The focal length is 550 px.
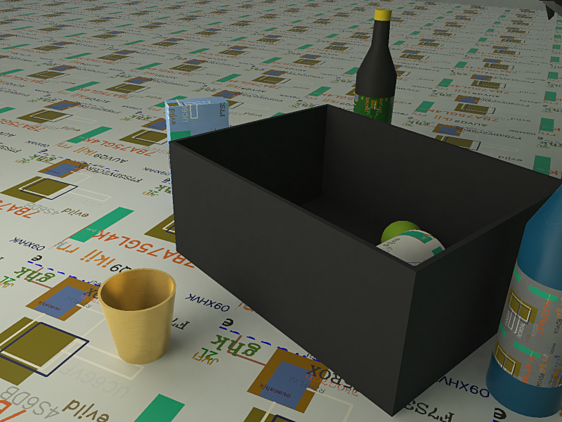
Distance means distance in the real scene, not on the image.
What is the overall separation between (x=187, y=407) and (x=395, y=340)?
0.215 metres

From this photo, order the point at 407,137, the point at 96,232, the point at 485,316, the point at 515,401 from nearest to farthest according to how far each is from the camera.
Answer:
the point at 515,401, the point at 485,316, the point at 407,137, the point at 96,232

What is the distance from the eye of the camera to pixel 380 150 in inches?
33.04

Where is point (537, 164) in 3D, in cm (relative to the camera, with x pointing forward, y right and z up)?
(115.3, 54.0, 9.8)

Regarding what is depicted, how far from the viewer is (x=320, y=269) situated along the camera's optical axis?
0.558 metres

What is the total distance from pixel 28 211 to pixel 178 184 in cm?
32.2

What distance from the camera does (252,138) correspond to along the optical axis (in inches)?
32.08

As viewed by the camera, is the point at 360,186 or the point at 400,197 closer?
the point at 400,197

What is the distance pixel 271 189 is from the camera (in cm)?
88.2

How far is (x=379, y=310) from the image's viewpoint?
0.509 meters

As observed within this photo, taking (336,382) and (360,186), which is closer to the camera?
(336,382)

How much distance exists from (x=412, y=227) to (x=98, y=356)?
0.436 metres

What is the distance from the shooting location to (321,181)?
3.140 ft

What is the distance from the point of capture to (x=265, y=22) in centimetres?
279.7

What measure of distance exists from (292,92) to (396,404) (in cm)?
120.3

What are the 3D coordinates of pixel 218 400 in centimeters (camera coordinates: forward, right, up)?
(55.2, -6.3, -19.1)

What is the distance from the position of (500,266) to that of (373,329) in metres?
0.168

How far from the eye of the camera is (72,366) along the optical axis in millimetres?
589

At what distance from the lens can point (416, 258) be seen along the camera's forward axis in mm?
641

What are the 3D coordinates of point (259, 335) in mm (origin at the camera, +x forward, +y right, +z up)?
(643, -25, -145)

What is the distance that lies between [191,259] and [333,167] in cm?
30.1

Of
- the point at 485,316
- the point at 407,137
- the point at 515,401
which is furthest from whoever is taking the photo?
the point at 407,137

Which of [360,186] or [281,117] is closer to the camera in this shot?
[281,117]
